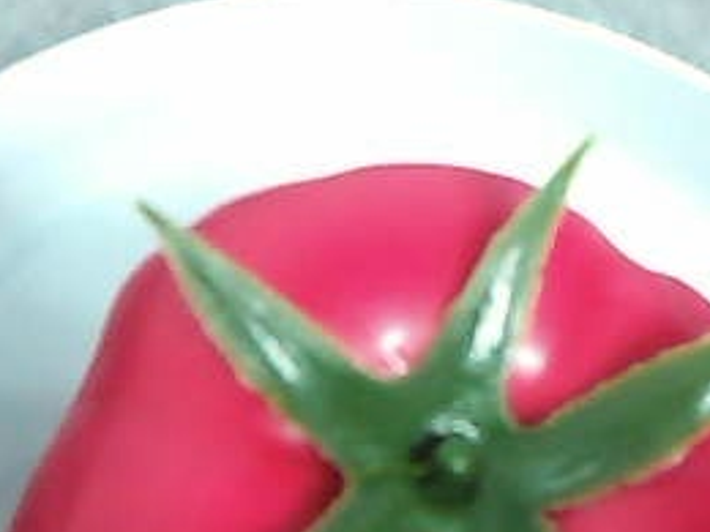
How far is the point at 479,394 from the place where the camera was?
10.5 centimetres

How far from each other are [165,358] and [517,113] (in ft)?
0.307

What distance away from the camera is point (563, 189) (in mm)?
110

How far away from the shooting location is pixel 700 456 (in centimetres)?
10.6

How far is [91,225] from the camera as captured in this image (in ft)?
0.576

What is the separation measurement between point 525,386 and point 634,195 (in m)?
0.089

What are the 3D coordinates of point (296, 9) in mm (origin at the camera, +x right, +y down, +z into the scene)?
(-9, -38, 182)

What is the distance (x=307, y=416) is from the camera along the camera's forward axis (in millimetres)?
103

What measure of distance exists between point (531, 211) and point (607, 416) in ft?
0.063

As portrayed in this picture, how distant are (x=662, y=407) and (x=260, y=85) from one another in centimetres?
9.9

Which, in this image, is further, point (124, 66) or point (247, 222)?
point (124, 66)

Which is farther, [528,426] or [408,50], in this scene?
[408,50]

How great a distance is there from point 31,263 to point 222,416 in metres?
0.074

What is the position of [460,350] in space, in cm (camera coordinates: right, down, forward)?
(0.9, 0.7, 10.6)

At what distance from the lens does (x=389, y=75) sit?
187mm

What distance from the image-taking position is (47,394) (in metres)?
0.167

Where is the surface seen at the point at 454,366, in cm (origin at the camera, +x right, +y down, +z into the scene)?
(0.9, 0.9, 10.5)

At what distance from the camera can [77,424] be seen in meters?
0.116

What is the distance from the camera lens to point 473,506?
0.101m

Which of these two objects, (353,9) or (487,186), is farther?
(353,9)
